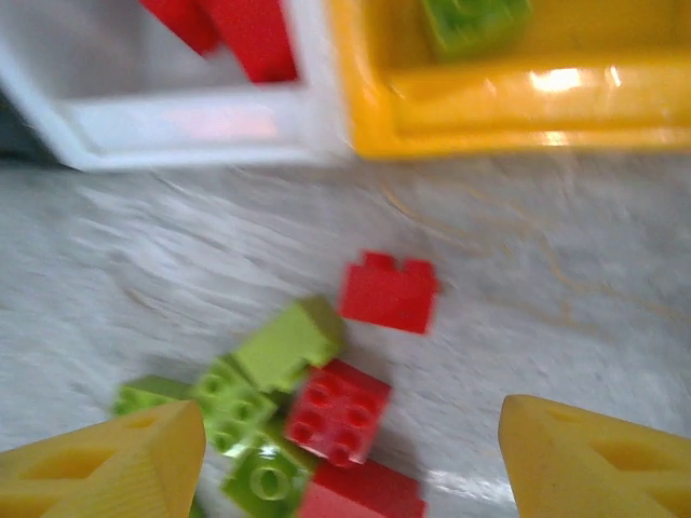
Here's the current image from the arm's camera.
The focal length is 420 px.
* **range to the orange bin near (x=487, y=104):** 0.126 meters
* **camera range to the green brick near (x=470, y=19):** 0.143 meters
* **farther target (the spot at pixel (x=573, y=72), the spot at pixel (x=1, y=185)):** the spot at pixel (x=1, y=185)
* **distance between the green brick near (x=470, y=19) and the orange bin near (x=487, y=104):** 0.039 meters
* **the spot at pixel (x=488, y=78) compared to the spot at pixel (x=289, y=66), nearer:** the spot at pixel (x=488, y=78)
* **lens-to-spot at pixel (x=224, y=172) distance:** 0.192 meters
* **farthest of the spot at pixel (x=83, y=124) and the spot at pixel (x=430, y=85):** the spot at pixel (x=83, y=124)
